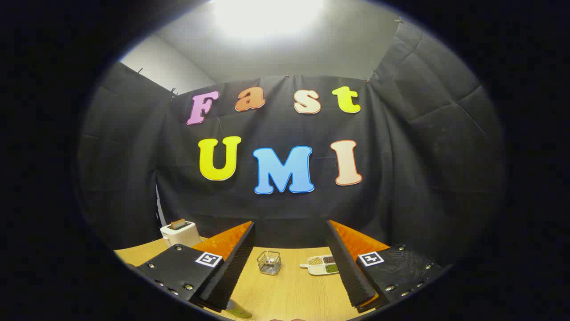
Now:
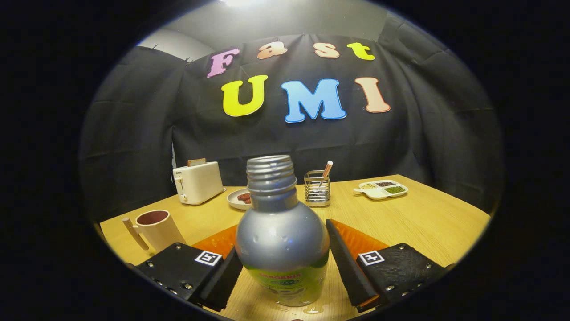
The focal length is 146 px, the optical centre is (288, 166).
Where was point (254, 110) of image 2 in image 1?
[227, 177]
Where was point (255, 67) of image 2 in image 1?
[231, 123]
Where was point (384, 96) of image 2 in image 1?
[358, 164]
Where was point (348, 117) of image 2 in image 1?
[316, 190]
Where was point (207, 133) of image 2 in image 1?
[187, 188]
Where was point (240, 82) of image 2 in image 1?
[215, 141]
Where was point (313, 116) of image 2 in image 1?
[281, 189]
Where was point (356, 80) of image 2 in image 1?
[332, 145]
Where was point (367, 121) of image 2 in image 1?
[335, 195]
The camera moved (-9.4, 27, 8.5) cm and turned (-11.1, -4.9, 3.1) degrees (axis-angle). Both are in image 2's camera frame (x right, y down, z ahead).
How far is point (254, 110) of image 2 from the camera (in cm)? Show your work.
Match in image 1: (227, 177)
Lens distortion: too large to triangulate
Estimated depth ≈ 71.5 cm
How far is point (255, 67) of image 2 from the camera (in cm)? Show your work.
Match in image 1: (231, 123)
Lens distortion: too large to triangulate
Estimated depth ≈ 69.6 cm
